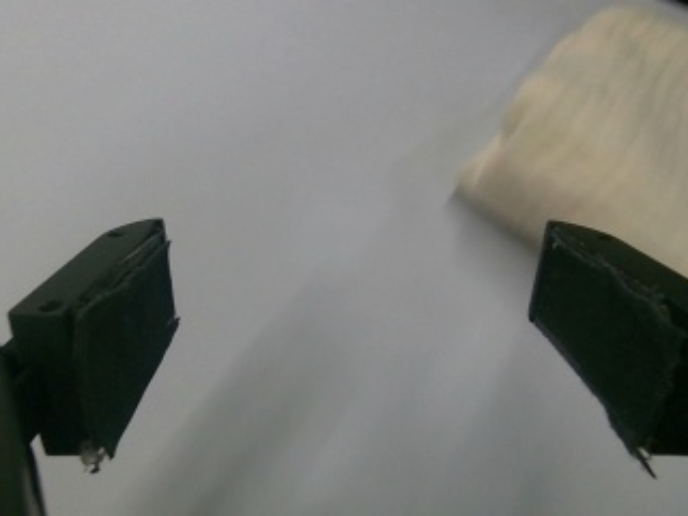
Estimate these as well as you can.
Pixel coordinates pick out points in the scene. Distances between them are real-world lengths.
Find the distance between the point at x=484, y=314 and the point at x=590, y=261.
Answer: About 7.8 centimeters.
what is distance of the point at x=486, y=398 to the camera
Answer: About 14.6 centimeters.
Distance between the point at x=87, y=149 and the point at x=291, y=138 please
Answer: About 8.1 centimeters.
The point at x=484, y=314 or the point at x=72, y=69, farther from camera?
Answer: The point at x=72, y=69.
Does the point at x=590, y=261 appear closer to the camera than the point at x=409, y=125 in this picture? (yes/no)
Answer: Yes.
